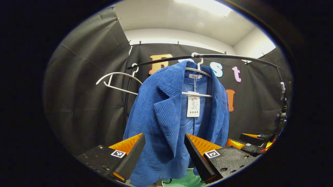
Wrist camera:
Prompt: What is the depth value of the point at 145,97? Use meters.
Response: Estimated at 0.181m.

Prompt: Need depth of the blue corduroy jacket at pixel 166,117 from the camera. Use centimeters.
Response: I'd say 16.6cm.

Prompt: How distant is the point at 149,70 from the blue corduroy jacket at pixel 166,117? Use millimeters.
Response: Just about 789mm.

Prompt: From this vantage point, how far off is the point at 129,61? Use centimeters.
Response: About 88.9cm.

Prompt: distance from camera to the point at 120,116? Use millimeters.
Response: Approximately 757mm.

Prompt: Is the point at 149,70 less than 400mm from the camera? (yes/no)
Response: No.

